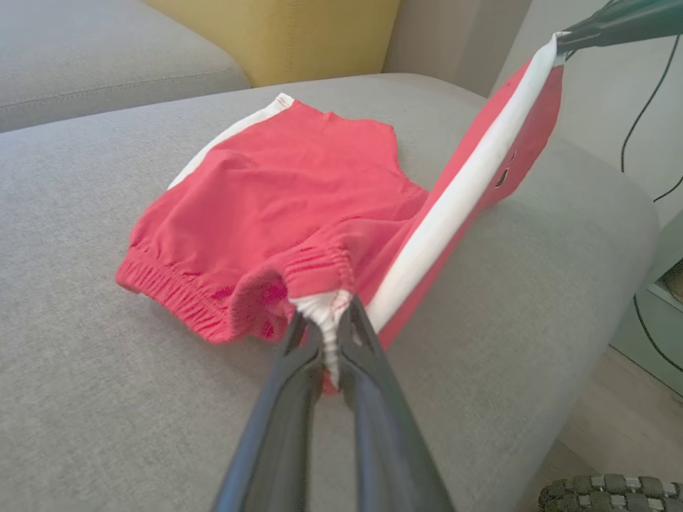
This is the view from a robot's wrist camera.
### What's the range from the camera to the point at (629, 52) in cm?
73.7

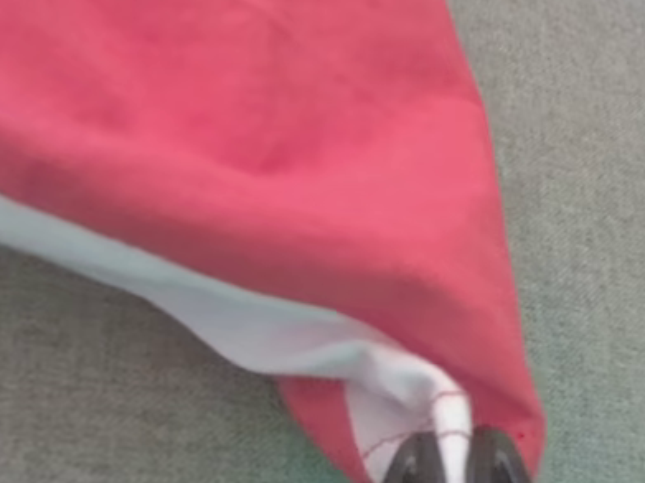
### What's the range from the camera to the point at (380, 117) in cm?
15.8

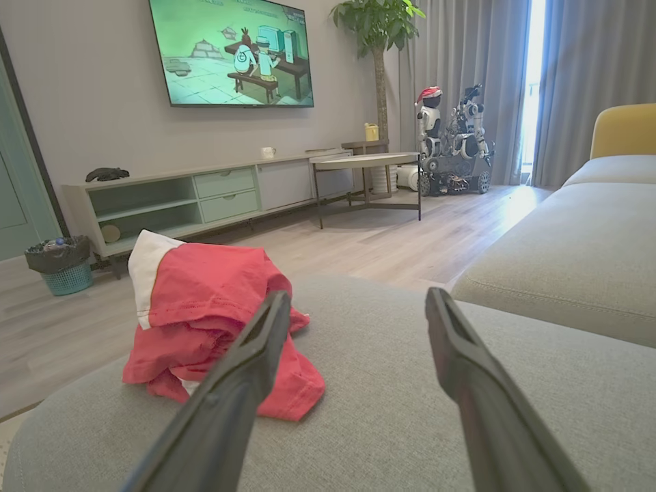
### What's the range from the camera to the point at (600, 52) in cm?
271.9

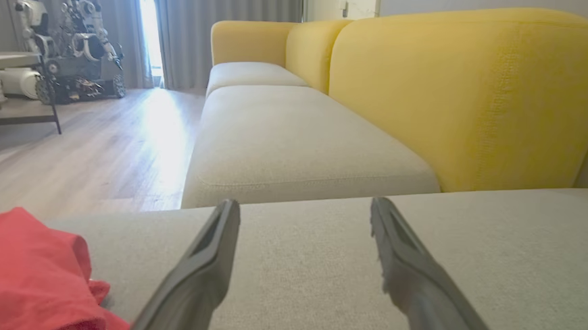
### What's the range from the camera to the point at (161, 115) in cm?
253.0

